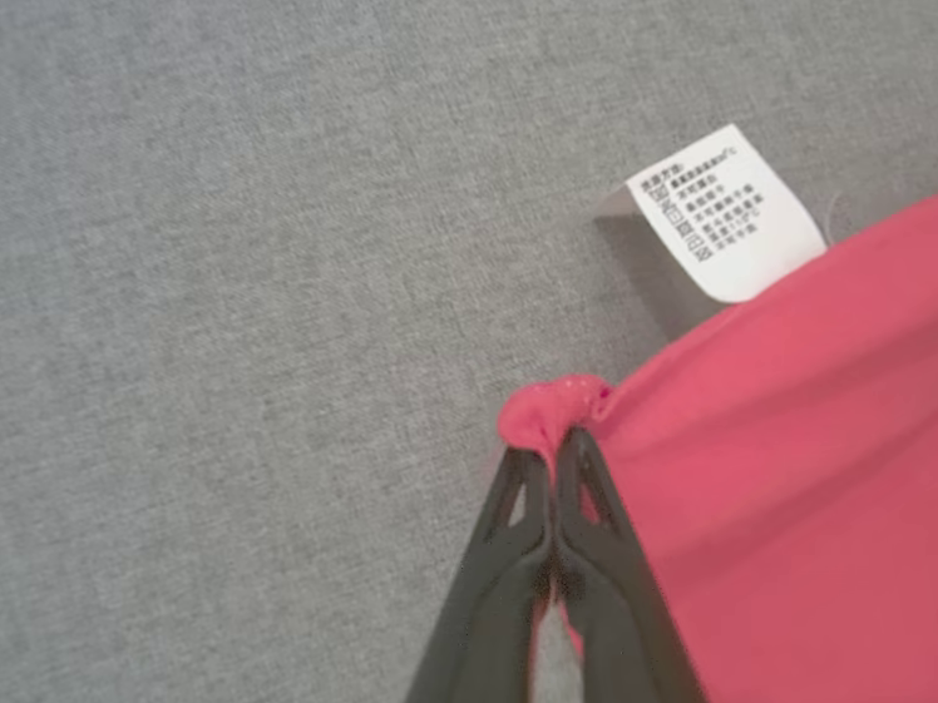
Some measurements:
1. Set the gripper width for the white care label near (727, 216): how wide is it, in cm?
Approx. 2.8 cm.
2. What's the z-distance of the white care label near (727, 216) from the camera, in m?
Approx. 0.124 m.
